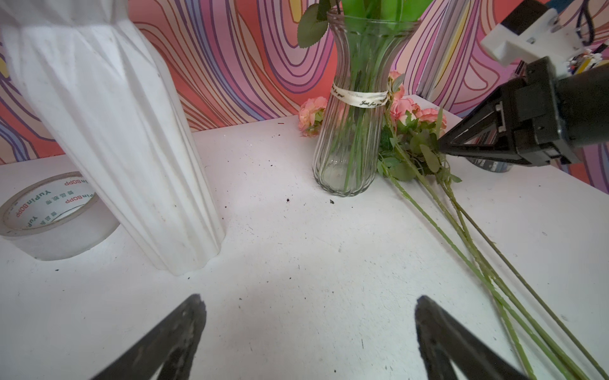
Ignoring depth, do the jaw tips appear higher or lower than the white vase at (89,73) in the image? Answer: Lower.
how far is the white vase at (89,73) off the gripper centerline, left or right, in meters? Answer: Left: 0.12 m.
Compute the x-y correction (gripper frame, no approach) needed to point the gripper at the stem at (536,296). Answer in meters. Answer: Right: 0.26 m / down: 0.12 m.
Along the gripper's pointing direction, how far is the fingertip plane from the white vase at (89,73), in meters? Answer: 0.06 m.
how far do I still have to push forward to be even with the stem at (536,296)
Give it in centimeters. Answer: 10 cm.
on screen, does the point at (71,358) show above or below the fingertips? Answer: Below.
